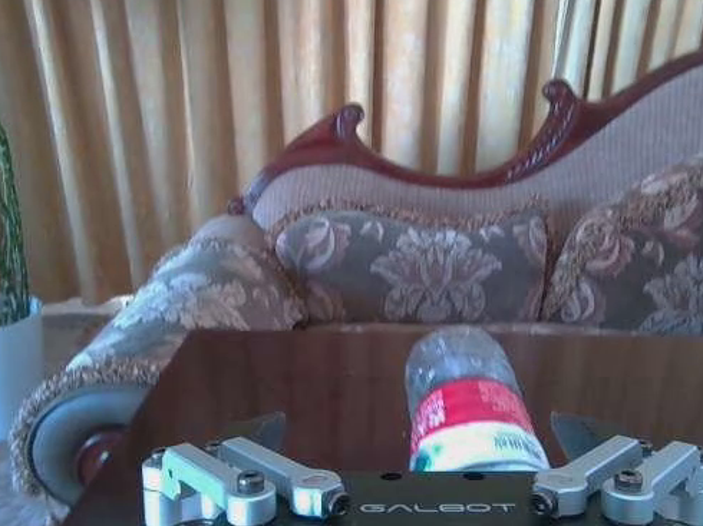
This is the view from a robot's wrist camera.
depth reading for the spot at pixel (515,63) ... 195 cm
estimated depth of the spot at pixel (479,32) ... 196 cm
the spot at pixel (300,30) to the spot at pixel (617,35) dist ... 111 cm
distance between the spot at pixel (515,63) and the spot at pixel (378,215) ... 95 cm
range to the spot at pixel (431,46) ... 197 cm
spatial distance the spot at pixel (48,45) to the spot at pixel (479,32) ... 145 cm
the spot at pixel (48,45) depth (from camera) ... 199 cm
far object the spot at pixel (378,215) vs the spot at pixel (617,35) ... The spot at pixel (617,35)
